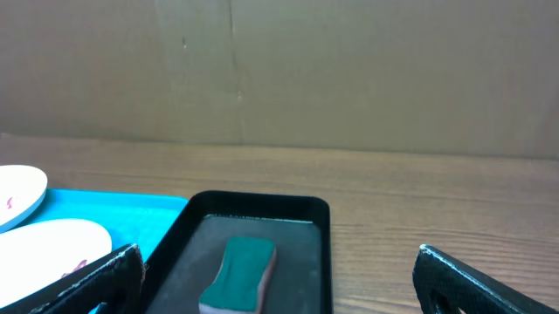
Which way along the image's horizontal axis does the sponge need to go to meet the white plate near (49,248)? Reply with left or right.
Answer: left
If the sponge were slid to the white plate near (49,248), which way would it move in the image, down or up?
Answer: up
Would going 50 cm forward leave the gripper's fingertips short of the white plate near (49,248)? Yes or no?
Answer: No.
Does forward motion of 5 cm put the gripper's fingertips on the near side of the point level with the sponge? Yes or no?
Answer: Yes.
